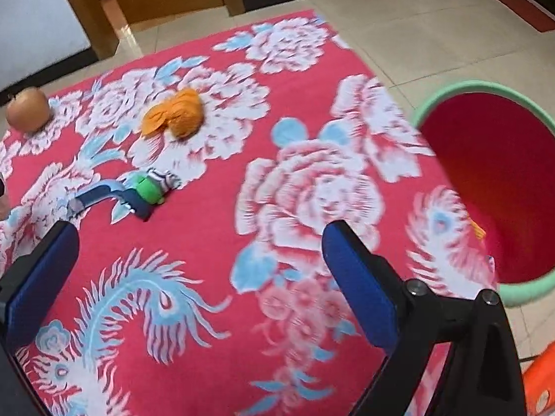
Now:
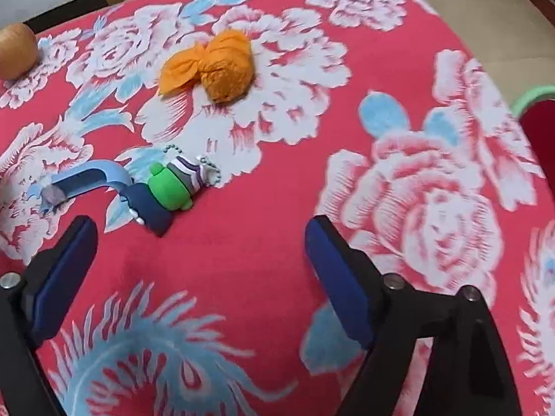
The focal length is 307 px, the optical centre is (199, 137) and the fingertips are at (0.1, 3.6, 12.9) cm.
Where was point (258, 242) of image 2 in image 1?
[204, 217]
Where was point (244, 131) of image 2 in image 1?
[196, 154]
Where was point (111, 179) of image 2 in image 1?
[113, 189]
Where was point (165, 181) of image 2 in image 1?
[146, 186]
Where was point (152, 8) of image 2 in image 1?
[135, 72]
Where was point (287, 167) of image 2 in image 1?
[222, 172]
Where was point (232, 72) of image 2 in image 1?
[186, 117]
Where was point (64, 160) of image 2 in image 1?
[80, 185]
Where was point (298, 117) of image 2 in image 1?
[230, 141]
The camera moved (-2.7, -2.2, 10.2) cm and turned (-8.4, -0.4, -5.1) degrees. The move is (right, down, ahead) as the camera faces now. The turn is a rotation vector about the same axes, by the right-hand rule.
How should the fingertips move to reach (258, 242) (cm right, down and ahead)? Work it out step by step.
Match in image 1: (204, 217)
Lens distortion: small
With the camera's turn undone = (204, 217) rotated by (8.4, 0.4, 5.1) degrees = (201, 171)
Disparity in y = 171 - 242 = -71 px
Pixels from centre = 171 - 137 = 34 px
Depth = (focal length * move down - pixels from centre * move ahead) / disparity = (307 * (-2.2) - 34 * 10.2) / (-71) = (-675.4 - 346.8) / (-71) = -1022.2 / (-71) = 14.4 cm
Right of the camera: about 3.0 cm
Down from the camera: about 5.2 cm
Offset = (right, down, depth) - fingertips = (3.0, 5.2, 14.4) - (0.1, 3.6, 12.9) = (2.9, 1.6, 1.5) cm
Between the fingers? no
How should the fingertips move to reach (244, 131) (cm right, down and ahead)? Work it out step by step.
Match in image 1: (196, 154)
Lens distortion: small
With the camera's turn undone = (196, 154) rotated by (8.4, 0.4, 5.1) degrees = (199, 109)
Disparity in x = 199 - 244 = -45 px
Pixels from centre = 199 - 199 = 0 px
Depth = (focal length * move right - pixels from centre * move ahead) / disparity = (307 * (-2.7) - 0 * 10.2) / (-45) = (-828.9 - 0) / (-45) = -828.9 / (-45) = 18.4 cm
Right of the camera = (x - centre x) * depth / focal length = (244 - 199) * 18.4 / 307 = 2.7 cm
Down from the camera = (y - centre y) * depth / focal length = (131 - 137) * 18.4 / 307 = -0.4 cm
Offset = (right, down, depth) - fingertips = (2.7, -0.4, 18.4) - (0.1, 3.6, 12.9) = (2.6, -4.0, 5.5) cm
Between the fingers? no
